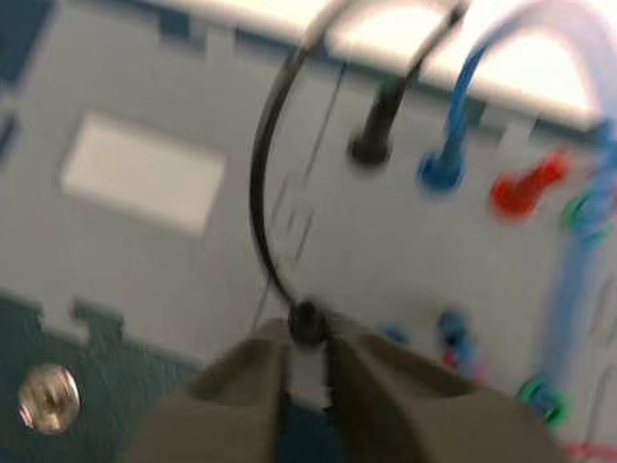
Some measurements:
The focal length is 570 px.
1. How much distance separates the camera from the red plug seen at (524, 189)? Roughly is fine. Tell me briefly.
Somewhere near 16 centimeters.
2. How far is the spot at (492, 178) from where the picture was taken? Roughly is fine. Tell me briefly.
Somewhere near 18 centimeters.
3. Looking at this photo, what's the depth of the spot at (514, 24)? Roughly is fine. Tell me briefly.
Roughly 20 centimeters from the viewpoint.
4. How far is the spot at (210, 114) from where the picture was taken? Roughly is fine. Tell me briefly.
The camera is 18 centimeters from the spot at (210, 114).
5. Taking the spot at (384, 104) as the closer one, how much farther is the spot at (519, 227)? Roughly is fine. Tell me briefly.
Around 3 centimeters deeper.
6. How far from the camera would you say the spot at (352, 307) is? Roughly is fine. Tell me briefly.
Its depth is about 17 centimeters.
